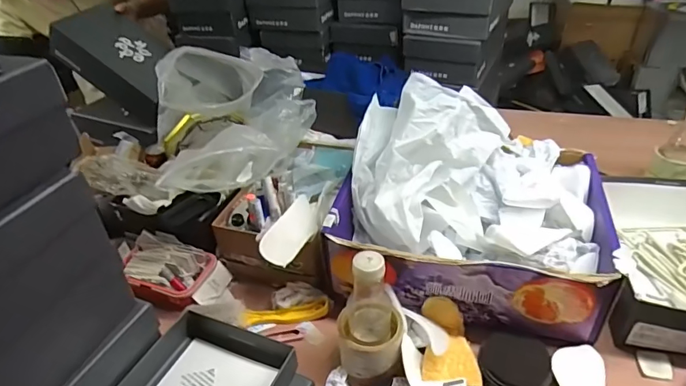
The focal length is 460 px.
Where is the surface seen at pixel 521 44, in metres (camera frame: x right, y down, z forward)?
(0.963, -0.799, 2.485)

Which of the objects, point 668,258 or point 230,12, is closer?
point 668,258

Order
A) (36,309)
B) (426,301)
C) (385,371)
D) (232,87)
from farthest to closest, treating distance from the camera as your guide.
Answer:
(232,87) → (426,301) → (385,371) → (36,309)

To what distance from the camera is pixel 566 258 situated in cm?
66.0

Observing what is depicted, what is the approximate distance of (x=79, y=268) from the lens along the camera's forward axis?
1.466 feet

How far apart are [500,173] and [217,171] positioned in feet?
1.693

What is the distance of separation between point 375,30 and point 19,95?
80.5cm

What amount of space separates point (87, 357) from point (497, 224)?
581 millimetres

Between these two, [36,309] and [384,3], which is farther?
[384,3]

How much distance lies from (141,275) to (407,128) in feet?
1.640

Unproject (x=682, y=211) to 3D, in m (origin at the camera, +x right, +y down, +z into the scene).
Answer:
(0.654, 0.035, 0.890)

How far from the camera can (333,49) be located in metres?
1.077

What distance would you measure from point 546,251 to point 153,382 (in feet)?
1.799

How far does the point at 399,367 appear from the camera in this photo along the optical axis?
60.4cm

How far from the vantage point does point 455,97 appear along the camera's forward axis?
28.79 inches

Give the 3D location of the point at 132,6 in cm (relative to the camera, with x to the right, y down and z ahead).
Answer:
(-56.7, -50.3, 124.2)

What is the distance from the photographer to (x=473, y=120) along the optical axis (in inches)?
29.53

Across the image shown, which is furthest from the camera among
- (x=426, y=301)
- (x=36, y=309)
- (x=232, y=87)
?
(x=232, y=87)

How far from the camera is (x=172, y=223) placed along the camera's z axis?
0.758 metres

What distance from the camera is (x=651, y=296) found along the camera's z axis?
712 millimetres

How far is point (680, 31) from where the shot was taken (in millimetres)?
2202

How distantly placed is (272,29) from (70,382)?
843mm

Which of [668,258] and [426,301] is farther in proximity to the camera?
[668,258]
